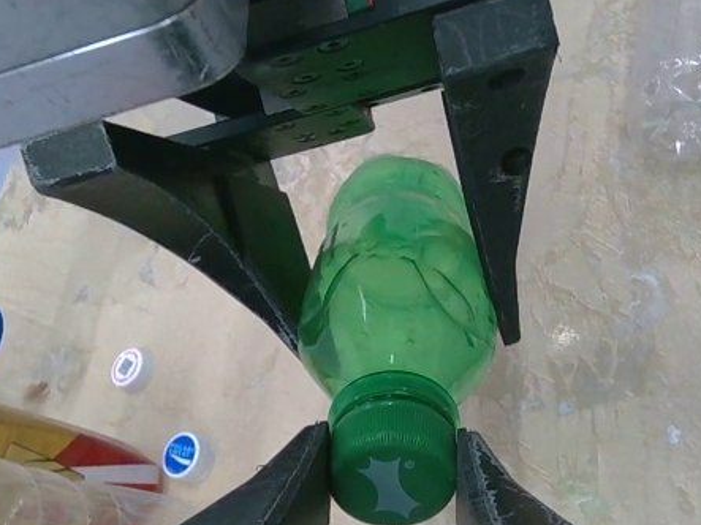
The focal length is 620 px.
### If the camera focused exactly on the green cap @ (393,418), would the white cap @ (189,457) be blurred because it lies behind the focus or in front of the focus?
behind the focus

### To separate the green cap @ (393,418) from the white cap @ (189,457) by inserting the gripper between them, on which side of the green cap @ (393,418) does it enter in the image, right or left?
left

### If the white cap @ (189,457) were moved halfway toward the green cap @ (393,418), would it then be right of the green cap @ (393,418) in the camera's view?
no

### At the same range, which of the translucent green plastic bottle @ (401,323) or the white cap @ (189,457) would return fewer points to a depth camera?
the white cap

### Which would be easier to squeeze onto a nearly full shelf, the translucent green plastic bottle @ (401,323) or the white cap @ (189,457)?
the white cap

